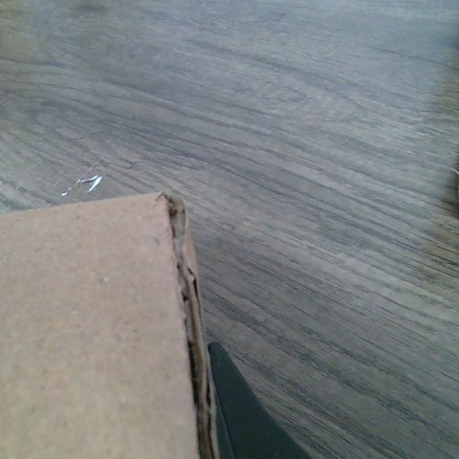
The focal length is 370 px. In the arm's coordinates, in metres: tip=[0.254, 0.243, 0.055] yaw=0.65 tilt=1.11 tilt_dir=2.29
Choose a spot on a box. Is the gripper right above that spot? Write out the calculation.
Box: pixel (41, 332)
Going straight down, the gripper lands at: (188, 364)
Error right in the image ≈ -0.010 m
Error up in the image ≈ -0.015 m, after correcting for the viewing angle (in raw pixels, the point is above the landing spot)
Image right, in the arm's axes = (cos(yaw), sin(yaw)) = (cos(0.65), sin(0.65)) = (0.796, 0.605)
Image up, in the arm's axes = (-sin(yaw), cos(yaw)) = (-0.605, 0.796)
Move = error right × image right + error up × image up = -0.010 × (0.796, 0.605) + (-0.015) × (-0.605, 0.796) = (0.001, -0.018) m
Target = tip + move = (0.254, 0.243) + (0.001, -0.018) = (0.255, 0.225) m
Length of the move = √(0.001² + (-0.018)²) = 0.018 m
Lined up (within 0.02 m)? 0.018 < 0.02, so yes
